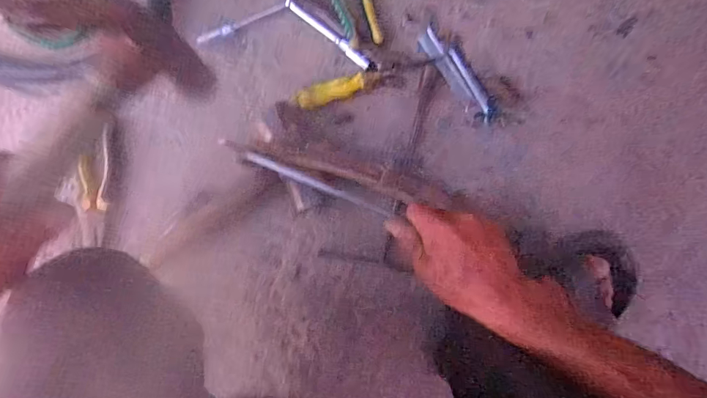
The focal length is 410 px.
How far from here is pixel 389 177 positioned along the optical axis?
0.54 m

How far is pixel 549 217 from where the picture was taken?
570mm

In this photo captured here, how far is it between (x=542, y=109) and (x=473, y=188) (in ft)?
0.44

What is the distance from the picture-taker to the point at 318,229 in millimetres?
588

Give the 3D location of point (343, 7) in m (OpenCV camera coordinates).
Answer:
(-0.013, -0.250, 0.532)

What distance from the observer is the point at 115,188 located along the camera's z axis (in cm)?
58.0

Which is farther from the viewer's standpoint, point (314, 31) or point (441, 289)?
point (314, 31)

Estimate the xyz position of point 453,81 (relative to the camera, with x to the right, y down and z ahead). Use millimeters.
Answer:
(133, -157, 556)

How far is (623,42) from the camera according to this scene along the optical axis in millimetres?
537

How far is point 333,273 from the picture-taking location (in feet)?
1.97

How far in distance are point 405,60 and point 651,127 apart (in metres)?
0.33

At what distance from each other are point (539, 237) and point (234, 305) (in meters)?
0.44

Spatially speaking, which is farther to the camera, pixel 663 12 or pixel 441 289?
pixel 663 12

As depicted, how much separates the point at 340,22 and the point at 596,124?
36.6 cm

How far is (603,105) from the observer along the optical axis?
55.8cm

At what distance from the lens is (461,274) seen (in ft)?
1.24

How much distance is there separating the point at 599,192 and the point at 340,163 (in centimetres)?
35.1

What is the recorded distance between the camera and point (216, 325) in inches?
23.64

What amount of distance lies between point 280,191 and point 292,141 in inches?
3.12

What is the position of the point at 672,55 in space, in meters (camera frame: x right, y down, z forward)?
(0.399, -0.180, 0.532)

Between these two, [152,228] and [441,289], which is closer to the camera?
[441,289]
